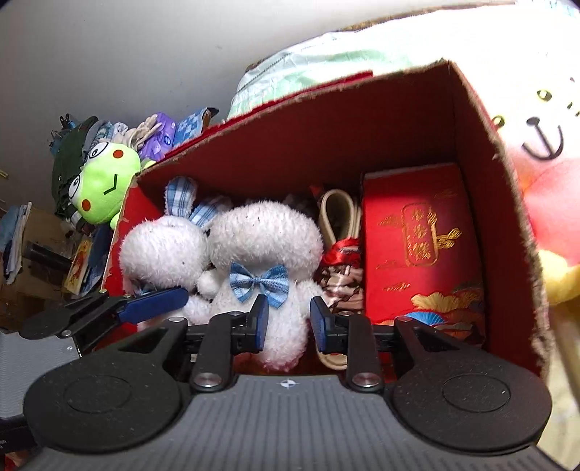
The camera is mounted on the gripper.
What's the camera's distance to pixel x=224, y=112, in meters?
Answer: 0.633 meters
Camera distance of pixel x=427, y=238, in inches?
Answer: 6.5 inches
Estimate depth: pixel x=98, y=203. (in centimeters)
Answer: 34.6 centimeters
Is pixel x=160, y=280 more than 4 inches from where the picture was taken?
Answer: yes
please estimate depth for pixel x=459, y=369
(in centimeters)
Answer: 5.1 centimeters
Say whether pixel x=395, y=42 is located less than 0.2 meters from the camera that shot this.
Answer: no
